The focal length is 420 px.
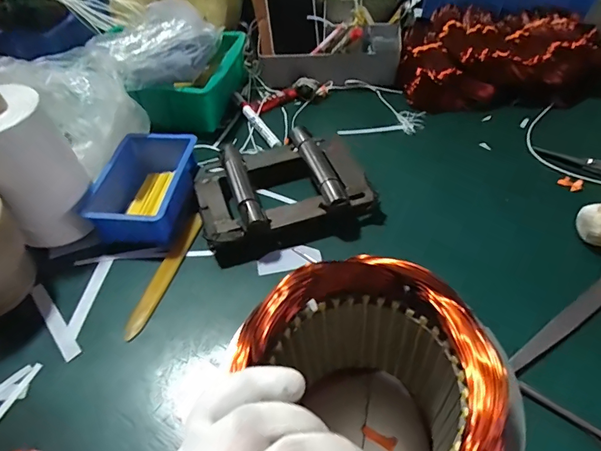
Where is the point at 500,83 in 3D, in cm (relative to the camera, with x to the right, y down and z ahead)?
(30.1, -21.4, 63.3)

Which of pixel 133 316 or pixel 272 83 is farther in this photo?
pixel 272 83

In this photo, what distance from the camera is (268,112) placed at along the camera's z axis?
657 millimetres

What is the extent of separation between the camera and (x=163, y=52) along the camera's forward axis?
22.56 inches

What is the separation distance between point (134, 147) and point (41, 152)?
0.367 feet

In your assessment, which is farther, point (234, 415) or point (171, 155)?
point (171, 155)

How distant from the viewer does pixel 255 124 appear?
0.62 metres

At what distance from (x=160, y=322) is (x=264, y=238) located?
5.49 inches

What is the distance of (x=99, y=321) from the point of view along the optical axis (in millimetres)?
433

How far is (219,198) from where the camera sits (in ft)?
1.65

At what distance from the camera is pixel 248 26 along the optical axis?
77.0 cm

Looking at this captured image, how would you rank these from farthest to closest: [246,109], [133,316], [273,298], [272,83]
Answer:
[272,83] > [246,109] > [133,316] > [273,298]

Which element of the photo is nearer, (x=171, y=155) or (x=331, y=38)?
(x=171, y=155)

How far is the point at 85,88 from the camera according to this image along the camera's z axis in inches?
19.64

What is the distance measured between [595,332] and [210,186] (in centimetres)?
42.8

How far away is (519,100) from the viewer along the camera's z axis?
25.83 inches

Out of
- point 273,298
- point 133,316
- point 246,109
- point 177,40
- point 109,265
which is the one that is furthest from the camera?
point 246,109

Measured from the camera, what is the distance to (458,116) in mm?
636

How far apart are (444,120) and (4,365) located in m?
0.62

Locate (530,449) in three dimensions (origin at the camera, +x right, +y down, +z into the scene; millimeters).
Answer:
(180, 176, 330)

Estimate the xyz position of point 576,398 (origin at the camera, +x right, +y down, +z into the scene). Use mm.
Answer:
(231, 145, 352)

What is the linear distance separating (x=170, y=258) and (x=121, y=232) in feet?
0.20

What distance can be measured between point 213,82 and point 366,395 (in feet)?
1.52
